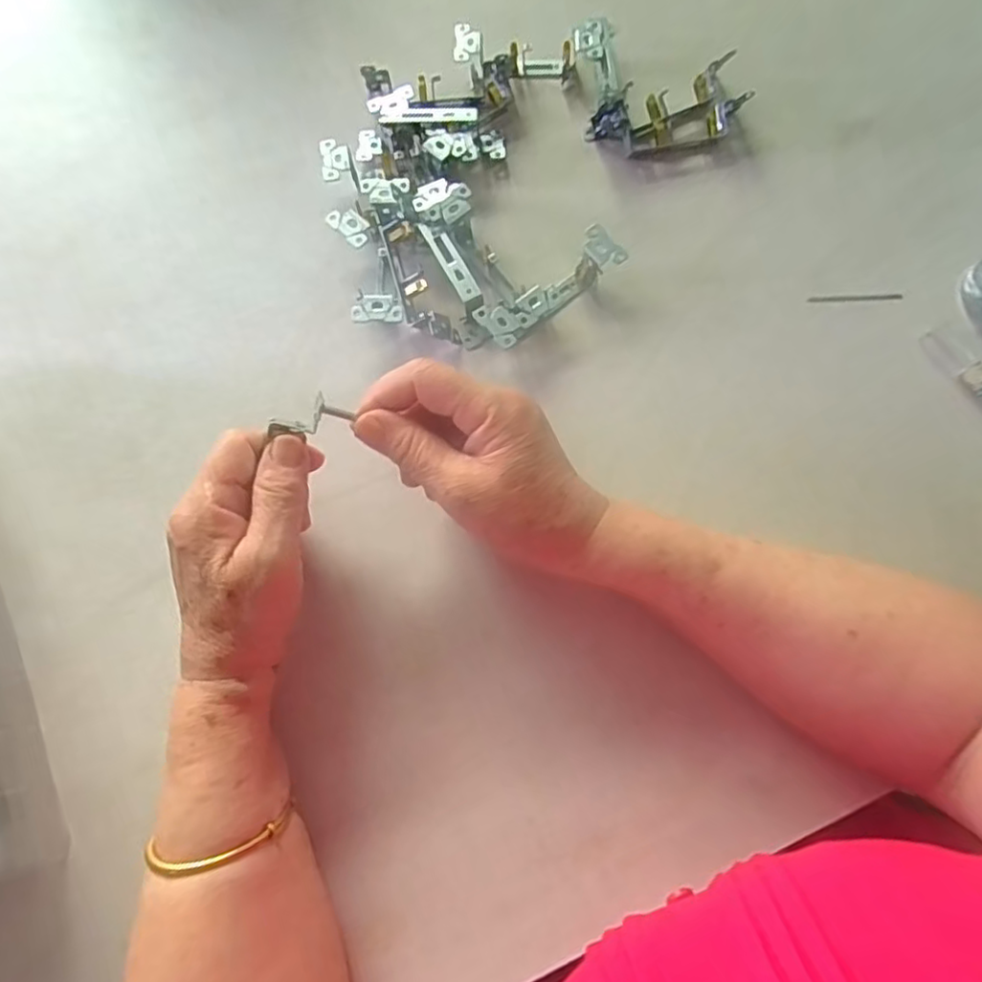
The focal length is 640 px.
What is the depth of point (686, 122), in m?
0.441
